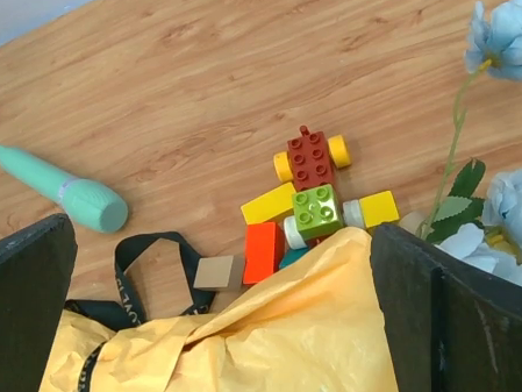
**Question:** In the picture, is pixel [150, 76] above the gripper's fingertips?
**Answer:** Yes.

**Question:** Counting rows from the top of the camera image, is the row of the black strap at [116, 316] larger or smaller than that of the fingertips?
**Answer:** The row number is larger for the black strap at [116, 316].

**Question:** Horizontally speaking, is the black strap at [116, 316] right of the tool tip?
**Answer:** no

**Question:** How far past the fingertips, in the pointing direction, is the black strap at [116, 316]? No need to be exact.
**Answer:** Close to 9 centimetres.

